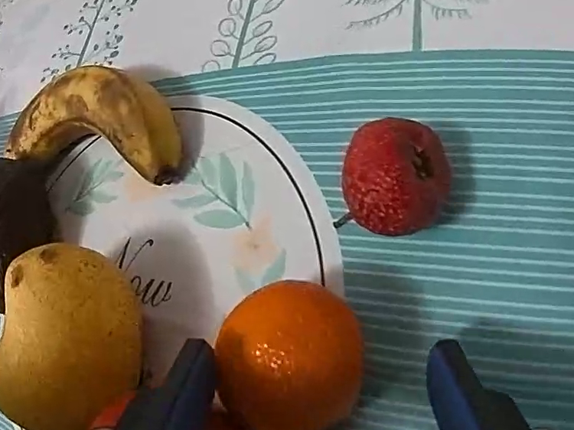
[request] A vertical partition drawn in the image halfway between the small red fruit at x=397, y=171 and the dark avocado splits the picture in two. Which part holds the small red fruit at x=397, y=171: right or left?
[reply] right
[request] Suppose one were moved onto the camera's line of sight to the other, both keeping their distances. Which of the dark avocado or the small red fruit at x=397, y=171 would do the blocking?
[reply] the small red fruit
[request] Which way should the dark avocado be pushed to move it toward the middle of the photo, left or right?
[reply] right
